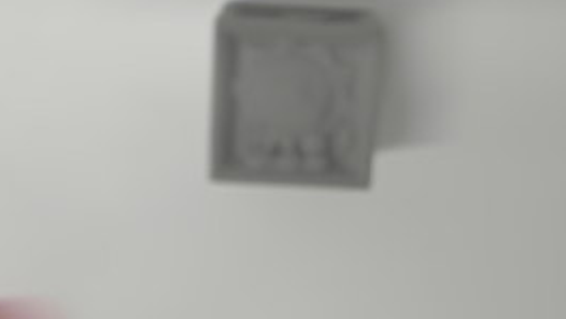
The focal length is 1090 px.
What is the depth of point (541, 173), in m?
0.41
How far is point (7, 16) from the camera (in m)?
0.40
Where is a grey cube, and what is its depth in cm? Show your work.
Position in the image: (300, 70)
Endpoints: (215, 90), (376, 98)
Apparent span = √((376 - 215)² + (98 - 90)²) = 161 px
Actual span ≈ 5.2 cm
Depth = focal length · actual span / apparent span = 1090 · 5.2 / 161 = 35.2 cm
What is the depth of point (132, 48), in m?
0.40
